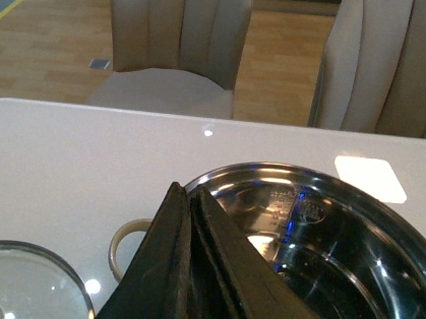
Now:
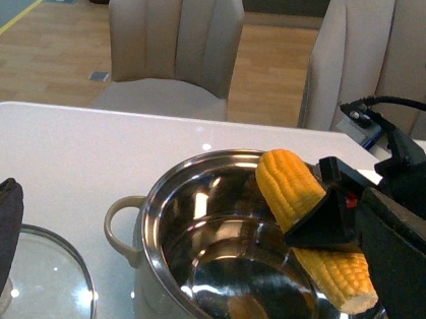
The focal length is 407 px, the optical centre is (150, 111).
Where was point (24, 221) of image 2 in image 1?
[18, 238]
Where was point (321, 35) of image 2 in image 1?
[337, 23]
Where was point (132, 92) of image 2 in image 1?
[134, 83]
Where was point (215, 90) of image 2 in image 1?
[221, 81]
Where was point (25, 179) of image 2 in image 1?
[21, 186]
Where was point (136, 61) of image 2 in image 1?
[139, 50]
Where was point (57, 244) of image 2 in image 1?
[54, 263]
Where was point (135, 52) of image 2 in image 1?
[138, 41]
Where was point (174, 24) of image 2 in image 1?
[178, 12]
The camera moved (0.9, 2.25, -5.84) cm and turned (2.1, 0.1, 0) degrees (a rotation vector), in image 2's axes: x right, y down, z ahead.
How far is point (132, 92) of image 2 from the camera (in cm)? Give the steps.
In image 1: (134, 83)
Lens distortion: small
With the camera's turn undone = (134, 83) rotated by (-2.1, -0.1, 0) degrees = (133, 98)
Shift in y = 98 − 92 = 6 px, too small to triangulate
Estimated depth ≈ 150.2 cm
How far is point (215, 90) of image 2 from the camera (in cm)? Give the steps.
In image 1: (221, 81)
Lens distortion: small
With the camera's turn undone = (221, 81) rotated by (-2.1, -0.1, 0) degrees = (220, 96)
Shift in y = 96 − 90 = 6 px, too small to triangulate
Estimated depth ≈ 147.8 cm
